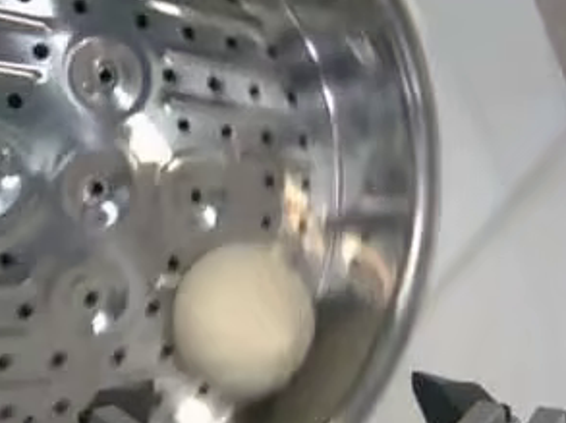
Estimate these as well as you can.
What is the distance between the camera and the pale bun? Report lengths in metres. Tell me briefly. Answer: The depth at the pale bun is 0.300 m.
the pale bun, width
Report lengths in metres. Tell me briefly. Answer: The true width of the pale bun is 0.068 m.
